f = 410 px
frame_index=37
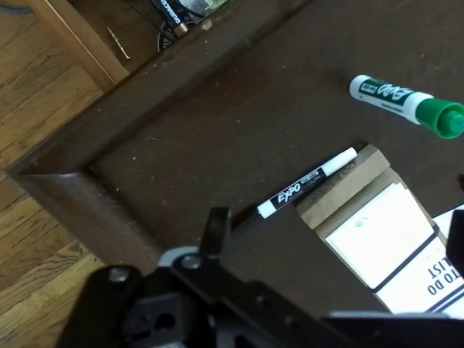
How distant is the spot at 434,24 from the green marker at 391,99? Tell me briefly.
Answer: Around 4.0 inches.
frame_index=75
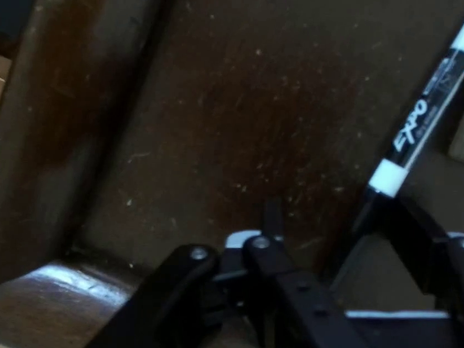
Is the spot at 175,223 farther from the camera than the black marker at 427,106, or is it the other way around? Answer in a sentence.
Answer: The farther one is the spot at 175,223.
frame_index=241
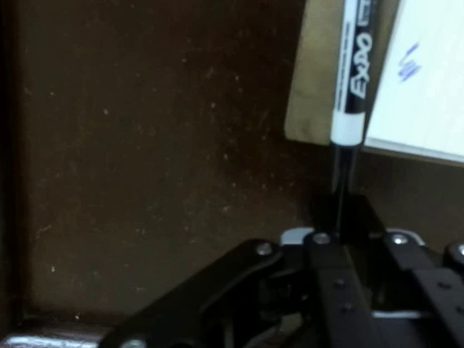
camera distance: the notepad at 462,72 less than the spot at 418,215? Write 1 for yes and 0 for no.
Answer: 1
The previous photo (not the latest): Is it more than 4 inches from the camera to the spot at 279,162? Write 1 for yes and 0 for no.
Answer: 1
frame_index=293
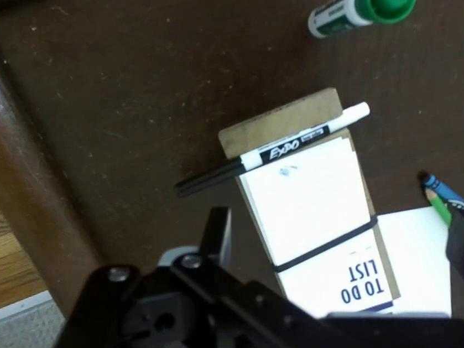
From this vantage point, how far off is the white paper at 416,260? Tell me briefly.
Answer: 11.8 inches.
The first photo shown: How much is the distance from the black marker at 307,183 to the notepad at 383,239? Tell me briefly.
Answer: About 3.1 inches, straight-line.
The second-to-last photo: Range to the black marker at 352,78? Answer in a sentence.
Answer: The camera is 5.2 inches from the black marker at 352,78.
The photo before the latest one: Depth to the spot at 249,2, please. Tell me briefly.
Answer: Approximately 6.0 inches.
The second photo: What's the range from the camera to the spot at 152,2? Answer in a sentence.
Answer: Its depth is about 6.1 inches.
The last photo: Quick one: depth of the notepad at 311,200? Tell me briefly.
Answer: Around 10.5 inches.
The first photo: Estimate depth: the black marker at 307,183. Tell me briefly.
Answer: Somewhere near 12.5 inches.
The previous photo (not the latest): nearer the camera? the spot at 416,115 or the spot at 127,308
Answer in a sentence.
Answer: The spot at 416,115 is closer.
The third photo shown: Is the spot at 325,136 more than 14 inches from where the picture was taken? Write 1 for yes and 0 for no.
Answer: 0
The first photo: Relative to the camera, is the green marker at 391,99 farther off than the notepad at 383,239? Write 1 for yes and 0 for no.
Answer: 0
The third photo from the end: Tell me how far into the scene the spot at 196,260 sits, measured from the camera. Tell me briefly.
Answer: 4.5 inches or so.
